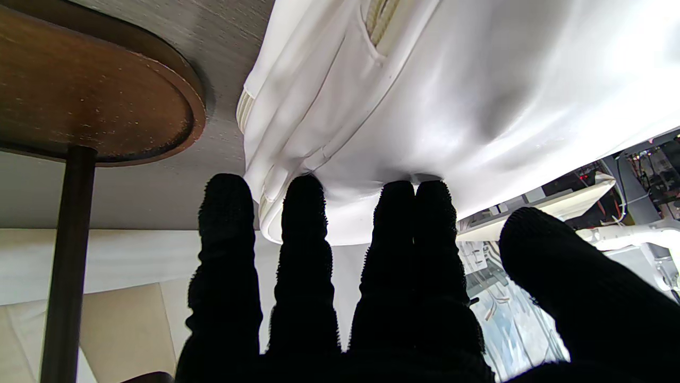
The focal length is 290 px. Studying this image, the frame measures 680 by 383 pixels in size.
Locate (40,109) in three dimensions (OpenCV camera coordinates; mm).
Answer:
(-156, -40, 145)

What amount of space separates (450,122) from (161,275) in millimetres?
393

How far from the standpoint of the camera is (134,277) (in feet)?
1.104

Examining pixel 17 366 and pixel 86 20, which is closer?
pixel 86 20

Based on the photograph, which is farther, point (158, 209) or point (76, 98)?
point (158, 209)

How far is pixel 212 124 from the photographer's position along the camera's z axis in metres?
0.205

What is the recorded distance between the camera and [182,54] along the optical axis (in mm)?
151

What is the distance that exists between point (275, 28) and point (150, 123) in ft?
0.320

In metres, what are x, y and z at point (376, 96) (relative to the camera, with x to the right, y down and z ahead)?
(0.009, -0.029, 0.092)

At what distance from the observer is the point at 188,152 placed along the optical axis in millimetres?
227

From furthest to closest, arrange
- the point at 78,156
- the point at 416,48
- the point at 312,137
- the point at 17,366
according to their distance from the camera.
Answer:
the point at 17,366, the point at 78,156, the point at 312,137, the point at 416,48

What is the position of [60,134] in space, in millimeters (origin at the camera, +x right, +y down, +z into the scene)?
(-164, -31, 164)

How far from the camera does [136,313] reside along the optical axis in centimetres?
32.9

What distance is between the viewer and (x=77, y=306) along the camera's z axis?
157 millimetres

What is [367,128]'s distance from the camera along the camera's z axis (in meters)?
0.102

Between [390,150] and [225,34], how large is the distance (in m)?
0.108

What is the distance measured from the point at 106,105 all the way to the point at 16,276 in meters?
0.247

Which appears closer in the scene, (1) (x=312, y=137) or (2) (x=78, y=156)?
(1) (x=312, y=137)

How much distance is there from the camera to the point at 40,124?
0.153 metres

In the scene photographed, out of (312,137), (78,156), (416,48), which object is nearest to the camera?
(416,48)

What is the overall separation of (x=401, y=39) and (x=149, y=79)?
0.129 m

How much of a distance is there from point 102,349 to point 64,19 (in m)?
0.329

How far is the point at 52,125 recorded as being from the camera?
15.7cm
